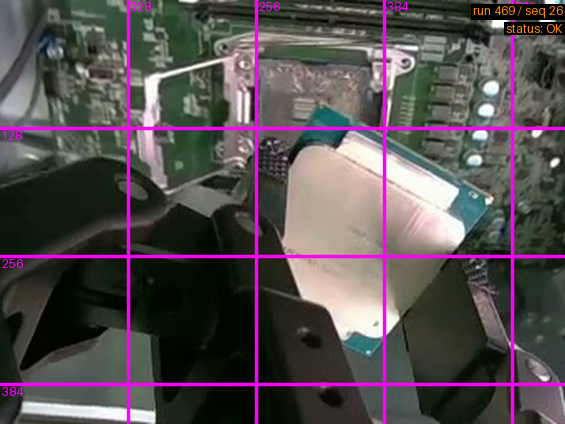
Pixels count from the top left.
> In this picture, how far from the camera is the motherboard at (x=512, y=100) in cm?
Roughly 35.1 centimeters
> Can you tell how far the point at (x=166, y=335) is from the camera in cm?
Roughly 10.8 centimeters
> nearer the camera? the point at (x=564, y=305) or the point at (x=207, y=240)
The point at (x=207, y=240)
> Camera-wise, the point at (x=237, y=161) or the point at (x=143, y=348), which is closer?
The point at (x=143, y=348)
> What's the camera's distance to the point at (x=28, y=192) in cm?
Roughly 9.4 centimeters
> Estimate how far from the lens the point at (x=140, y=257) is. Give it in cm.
Roughly 10.1 centimeters
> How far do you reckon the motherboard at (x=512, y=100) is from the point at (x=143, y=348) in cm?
Roughly 23.0 centimeters
